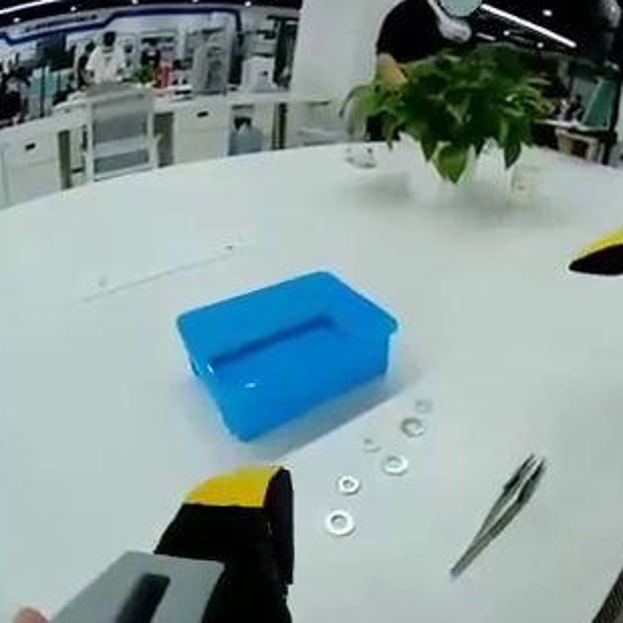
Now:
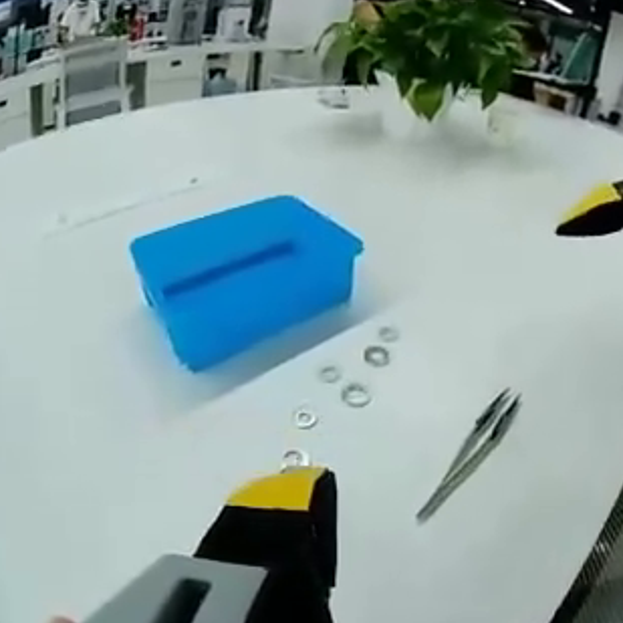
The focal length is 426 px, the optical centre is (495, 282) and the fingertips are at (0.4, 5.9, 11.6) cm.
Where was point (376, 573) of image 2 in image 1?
[412, 621]
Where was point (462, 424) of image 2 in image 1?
[491, 489]
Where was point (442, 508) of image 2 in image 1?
[473, 564]
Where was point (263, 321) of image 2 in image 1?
[306, 396]
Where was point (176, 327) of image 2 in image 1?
[225, 400]
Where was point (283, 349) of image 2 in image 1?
[325, 421]
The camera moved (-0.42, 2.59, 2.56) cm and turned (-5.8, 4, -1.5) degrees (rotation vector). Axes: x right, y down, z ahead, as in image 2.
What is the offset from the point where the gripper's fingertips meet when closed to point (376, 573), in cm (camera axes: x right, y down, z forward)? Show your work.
Match in image 1: (412, 621)
Lens distortion: too large to triangulate
Depth ~ 16.6 cm
Right of the camera ~ -5.8 cm
Down from the camera ~ 14.2 cm
From the fingertips = (right, down, depth) - fingertips = (-5.8, 14.2, 16.6) - (0.4, 5.9, 11.6) = (-6.2, 8.3, 5.0) cm
Would the fingertips close on that exact spot? no
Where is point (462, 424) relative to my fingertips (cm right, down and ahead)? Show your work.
Match in image 1: (491, 489)
Lens distortion: too large to triangulate
Depth ~ 26.6 cm
Right of the camera ~ -2.1 cm
Down from the camera ~ 9.3 cm
From the fingertips = (right, down, depth) - fingertips = (-2.1, 9.3, 26.6) - (0.4, 5.9, 11.6) = (-2.5, 3.4, 15.0) cm
Would the fingertips close on that exact spot? no
